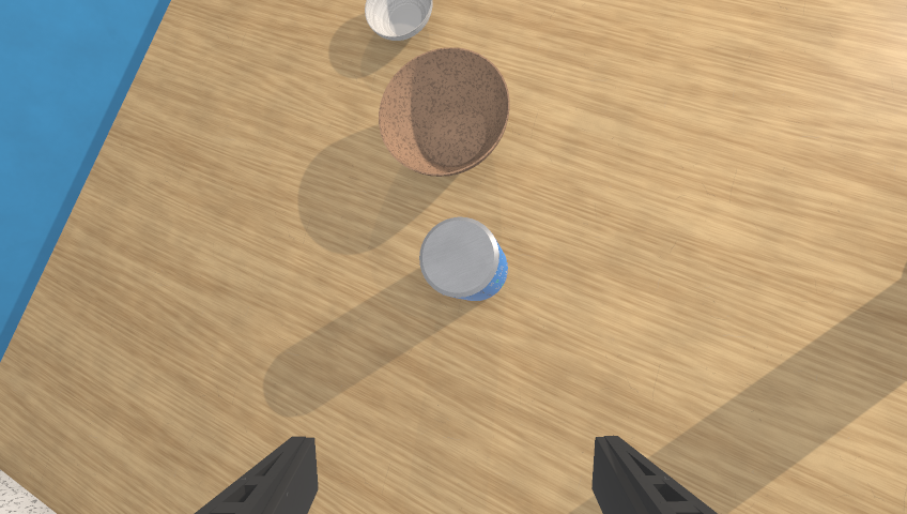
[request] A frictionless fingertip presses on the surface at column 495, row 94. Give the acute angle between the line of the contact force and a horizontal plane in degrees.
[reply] 27
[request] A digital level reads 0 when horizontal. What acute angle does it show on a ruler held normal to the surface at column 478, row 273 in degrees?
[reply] 90
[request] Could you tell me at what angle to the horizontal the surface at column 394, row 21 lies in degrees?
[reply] 2
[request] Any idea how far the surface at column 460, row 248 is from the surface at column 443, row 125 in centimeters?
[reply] 20
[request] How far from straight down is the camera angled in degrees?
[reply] 14
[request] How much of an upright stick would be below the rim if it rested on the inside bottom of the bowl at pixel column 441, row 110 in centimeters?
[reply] 6
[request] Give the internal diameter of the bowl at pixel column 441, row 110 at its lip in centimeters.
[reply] 14
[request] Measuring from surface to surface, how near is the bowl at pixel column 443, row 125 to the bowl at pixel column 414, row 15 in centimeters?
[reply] 7
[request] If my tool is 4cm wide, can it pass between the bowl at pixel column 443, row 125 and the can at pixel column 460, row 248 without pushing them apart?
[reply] Yes.
